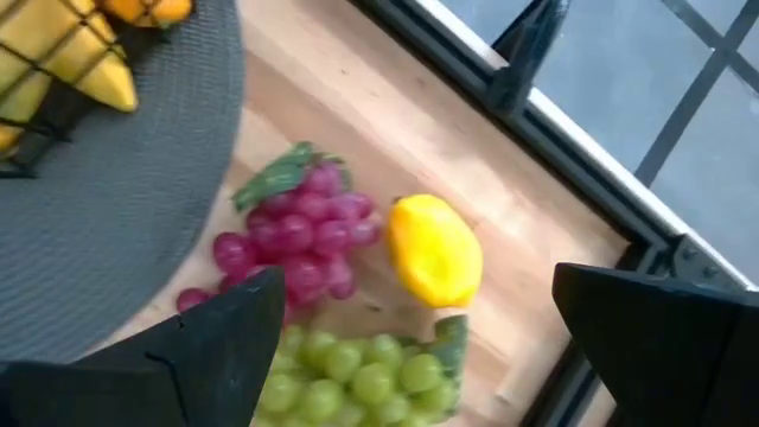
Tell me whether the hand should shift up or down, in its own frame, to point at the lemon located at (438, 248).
down
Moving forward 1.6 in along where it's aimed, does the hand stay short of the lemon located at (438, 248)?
Yes
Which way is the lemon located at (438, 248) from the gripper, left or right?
right
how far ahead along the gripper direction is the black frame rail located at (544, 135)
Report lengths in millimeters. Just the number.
164
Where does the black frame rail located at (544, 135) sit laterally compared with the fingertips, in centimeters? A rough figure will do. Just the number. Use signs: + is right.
+9
